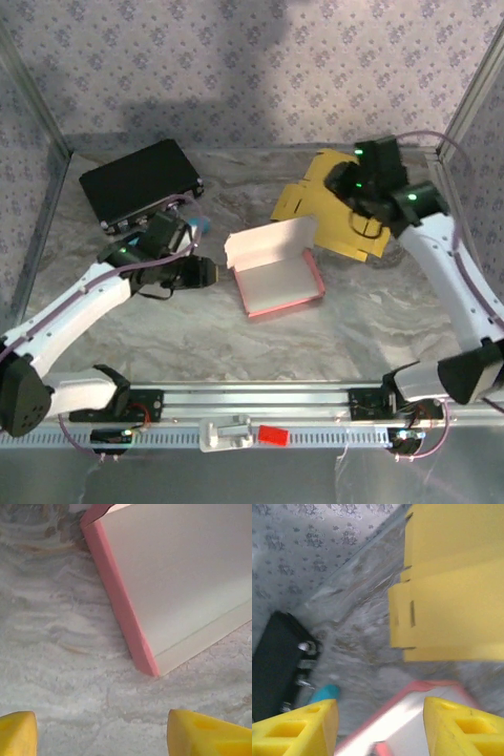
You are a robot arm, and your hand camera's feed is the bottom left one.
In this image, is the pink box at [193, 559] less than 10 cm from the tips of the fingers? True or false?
False
